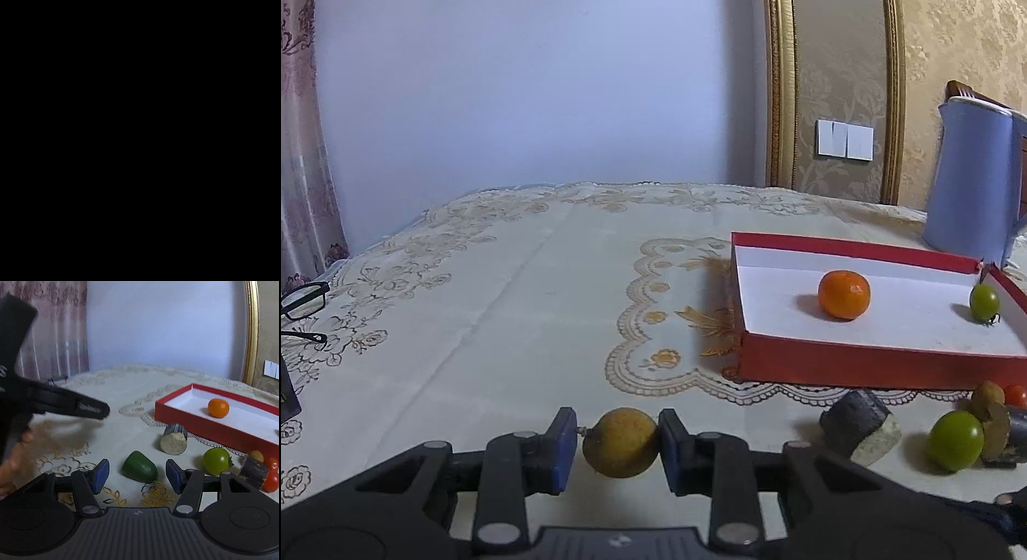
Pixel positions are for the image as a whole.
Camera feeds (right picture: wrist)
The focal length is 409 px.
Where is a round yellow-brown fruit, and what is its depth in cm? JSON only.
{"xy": [620, 442], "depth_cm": 12.8}
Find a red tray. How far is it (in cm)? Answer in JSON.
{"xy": [876, 364], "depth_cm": 21.2}
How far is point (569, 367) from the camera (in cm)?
26.5
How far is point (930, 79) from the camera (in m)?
0.762
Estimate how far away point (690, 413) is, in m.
0.220
